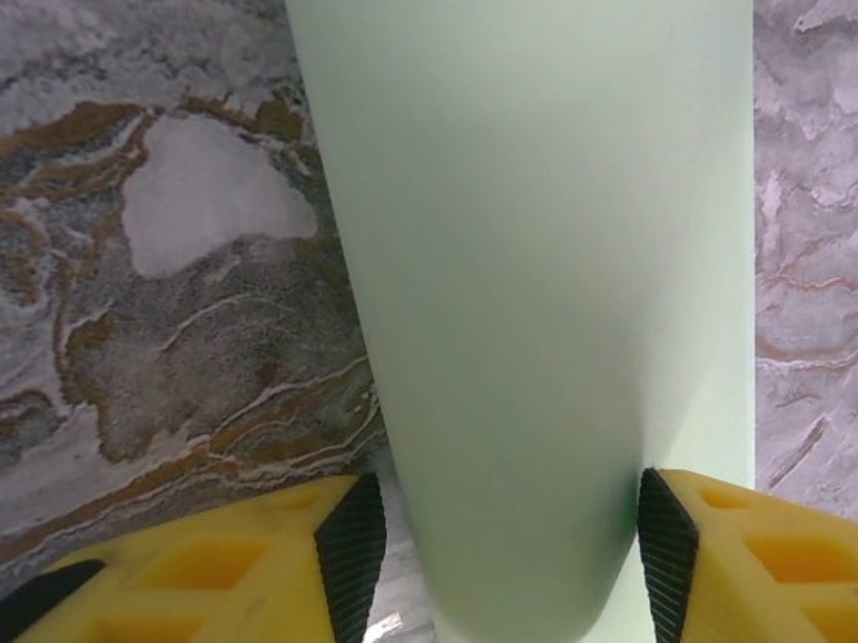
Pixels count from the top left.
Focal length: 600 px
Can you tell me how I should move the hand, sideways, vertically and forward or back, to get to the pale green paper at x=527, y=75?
0.002 m to the right, then 0.062 m up, then 0.007 m forward
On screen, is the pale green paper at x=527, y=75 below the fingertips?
no
